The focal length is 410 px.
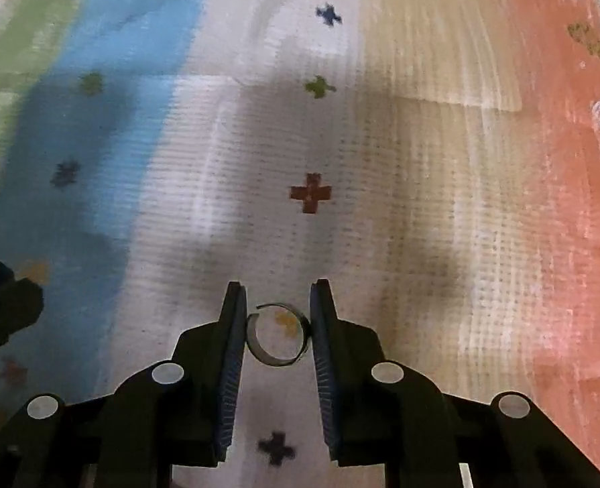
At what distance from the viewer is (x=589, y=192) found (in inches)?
7.29

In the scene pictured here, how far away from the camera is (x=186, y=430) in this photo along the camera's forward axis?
0.07 m

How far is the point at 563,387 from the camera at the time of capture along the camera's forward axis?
0.529 ft

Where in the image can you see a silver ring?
(277, 342)

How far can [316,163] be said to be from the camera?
19.6cm

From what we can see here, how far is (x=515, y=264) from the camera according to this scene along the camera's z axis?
178 millimetres

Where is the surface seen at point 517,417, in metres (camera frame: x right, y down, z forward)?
(0.042, 0.034, 0.067)

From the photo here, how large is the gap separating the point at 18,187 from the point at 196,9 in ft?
0.53

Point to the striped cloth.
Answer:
(520,95)

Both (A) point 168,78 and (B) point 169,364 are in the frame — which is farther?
(A) point 168,78

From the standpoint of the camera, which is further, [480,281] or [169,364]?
[480,281]

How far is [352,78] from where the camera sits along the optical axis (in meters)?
0.21

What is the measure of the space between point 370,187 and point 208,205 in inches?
3.03

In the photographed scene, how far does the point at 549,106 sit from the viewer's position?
0.20 meters

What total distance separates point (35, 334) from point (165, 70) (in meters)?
0.17

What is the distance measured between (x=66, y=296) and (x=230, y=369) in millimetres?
139

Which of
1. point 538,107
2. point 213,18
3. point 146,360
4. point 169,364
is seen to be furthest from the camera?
point 213,18

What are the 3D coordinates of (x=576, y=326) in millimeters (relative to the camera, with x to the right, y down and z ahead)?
(137, 45, 169)

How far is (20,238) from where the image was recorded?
197mm
